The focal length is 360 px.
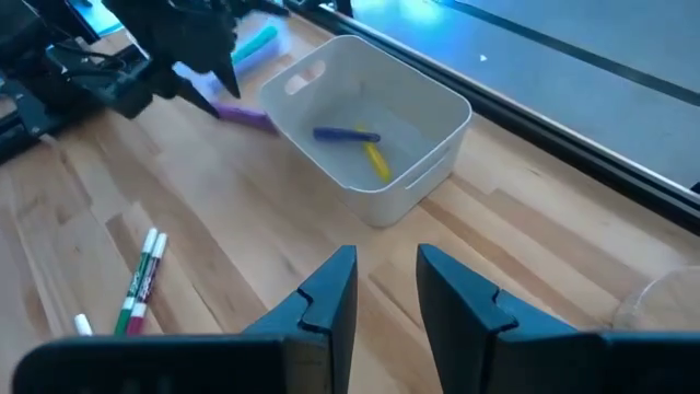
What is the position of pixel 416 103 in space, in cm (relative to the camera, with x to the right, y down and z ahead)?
(6.4, -10.2, 38.6)

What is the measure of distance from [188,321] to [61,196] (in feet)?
0.890

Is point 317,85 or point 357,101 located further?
point 357,101

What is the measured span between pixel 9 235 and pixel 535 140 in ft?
2.052

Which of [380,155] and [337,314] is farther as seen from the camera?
[380,155]

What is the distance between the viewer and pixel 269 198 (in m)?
0.401

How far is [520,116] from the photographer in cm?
39.4

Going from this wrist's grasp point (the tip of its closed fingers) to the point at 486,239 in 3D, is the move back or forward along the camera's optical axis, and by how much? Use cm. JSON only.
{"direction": "forward", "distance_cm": 22.9}

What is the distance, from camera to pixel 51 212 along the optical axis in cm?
43.7

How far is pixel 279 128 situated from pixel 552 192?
286 mm

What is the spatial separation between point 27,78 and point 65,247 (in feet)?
0.826

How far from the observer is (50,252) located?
0.405 m

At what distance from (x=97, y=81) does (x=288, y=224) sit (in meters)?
0.400

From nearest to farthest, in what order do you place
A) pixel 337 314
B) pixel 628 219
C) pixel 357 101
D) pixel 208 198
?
pixel 337 314 < pixel 628 219 < pixel 208 198 < pixel 357 101

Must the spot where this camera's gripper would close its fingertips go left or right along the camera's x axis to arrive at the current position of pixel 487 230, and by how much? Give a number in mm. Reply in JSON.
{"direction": "right", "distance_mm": 115}

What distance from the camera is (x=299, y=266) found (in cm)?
35.2

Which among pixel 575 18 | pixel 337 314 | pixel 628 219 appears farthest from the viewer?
pixel 575 18

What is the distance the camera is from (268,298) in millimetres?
339

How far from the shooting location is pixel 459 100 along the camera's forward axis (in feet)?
1.081

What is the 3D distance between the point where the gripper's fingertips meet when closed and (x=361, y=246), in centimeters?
24.6

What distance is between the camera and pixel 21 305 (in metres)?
0.373

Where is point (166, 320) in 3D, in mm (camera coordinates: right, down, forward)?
(-184, 119, 341)

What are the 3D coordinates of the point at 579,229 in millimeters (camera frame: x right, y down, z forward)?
(208, 30, 330)

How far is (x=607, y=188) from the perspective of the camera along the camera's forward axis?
0.348 m

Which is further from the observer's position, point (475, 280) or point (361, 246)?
point (361, 246)

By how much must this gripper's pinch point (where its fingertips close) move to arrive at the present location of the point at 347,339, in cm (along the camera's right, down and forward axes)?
(-1.3, 1.3, -3.0)

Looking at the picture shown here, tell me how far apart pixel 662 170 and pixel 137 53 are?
5.421 feet
